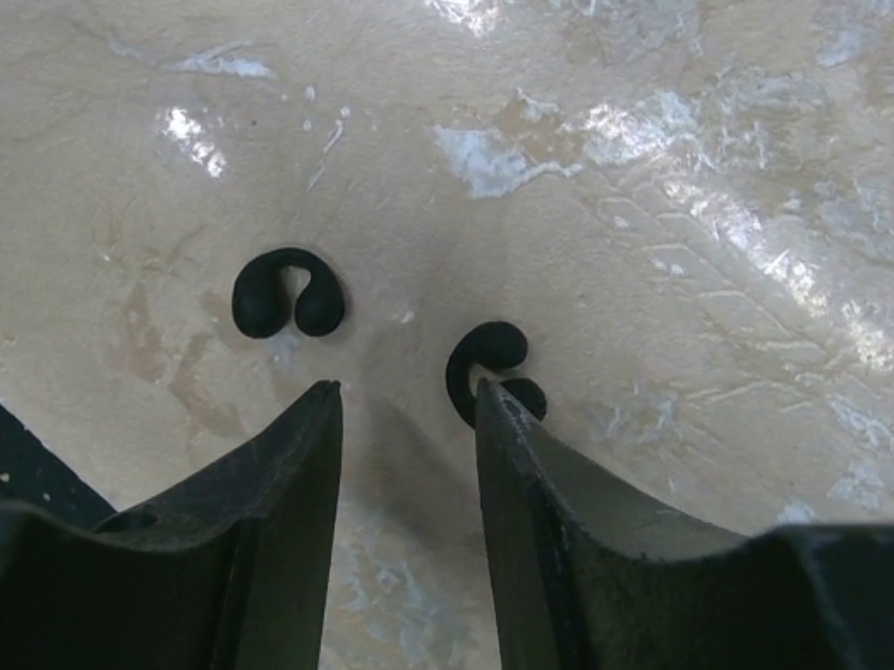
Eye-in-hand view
Give the along-axis distance from the fingertip plane to the dark earbud at (259, 299). In cm, please. Reply in plain English.
Answer:
The approach-axis offset between the TCP and the dark earbud at (259, 299) is 2.5 centimeters.
Looking down from my wrist, is the dark earbud at (259, 299) off to my left? Write 1 for yes and 0 for no.
Answer:
1
